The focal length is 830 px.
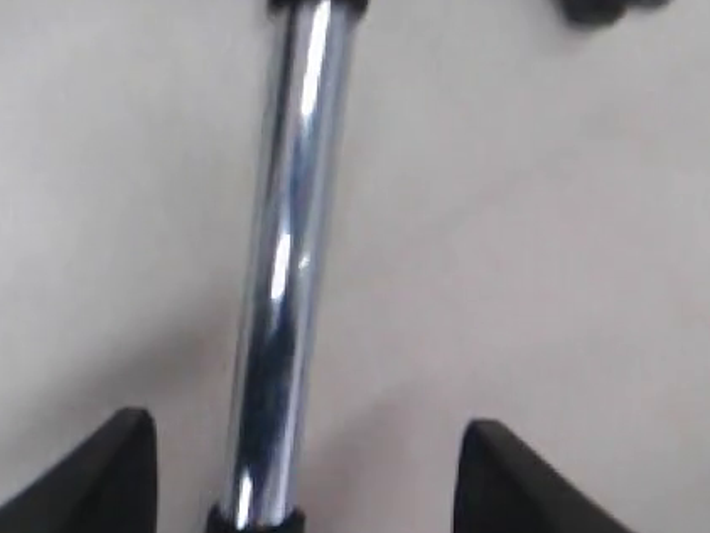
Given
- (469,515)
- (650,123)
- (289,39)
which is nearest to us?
(469,515)

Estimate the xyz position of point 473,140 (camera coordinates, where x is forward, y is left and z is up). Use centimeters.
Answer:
(15.3, -2.1, 2.3)

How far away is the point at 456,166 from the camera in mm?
153

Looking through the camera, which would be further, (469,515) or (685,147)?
(685,147)

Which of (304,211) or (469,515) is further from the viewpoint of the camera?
(304,211)

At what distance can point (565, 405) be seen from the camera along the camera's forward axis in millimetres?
164

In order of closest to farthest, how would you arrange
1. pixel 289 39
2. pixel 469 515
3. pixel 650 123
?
pixel 469 515 → pixel 289 39 → pixel 650 123

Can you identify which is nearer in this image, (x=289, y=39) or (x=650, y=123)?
(x=289, y=39)

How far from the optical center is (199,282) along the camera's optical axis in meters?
0.15

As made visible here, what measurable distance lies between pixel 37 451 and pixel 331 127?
0.08 m

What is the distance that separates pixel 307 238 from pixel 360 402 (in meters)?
0.04

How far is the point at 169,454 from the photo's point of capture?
5.93 inches

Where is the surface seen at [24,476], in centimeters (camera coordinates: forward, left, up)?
(14.6, 5.9, -3.8)

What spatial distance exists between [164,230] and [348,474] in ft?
0.19

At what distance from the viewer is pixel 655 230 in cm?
16.3

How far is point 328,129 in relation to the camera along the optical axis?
0.14 m

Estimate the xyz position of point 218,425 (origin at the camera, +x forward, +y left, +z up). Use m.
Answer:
(0.152, 0.025, -0.029)

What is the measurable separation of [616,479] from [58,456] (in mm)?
107

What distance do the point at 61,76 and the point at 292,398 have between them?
6.7cm

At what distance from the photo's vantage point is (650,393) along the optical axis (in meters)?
0.17

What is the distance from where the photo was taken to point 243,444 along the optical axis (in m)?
0.14

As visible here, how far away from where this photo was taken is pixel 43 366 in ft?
0.47
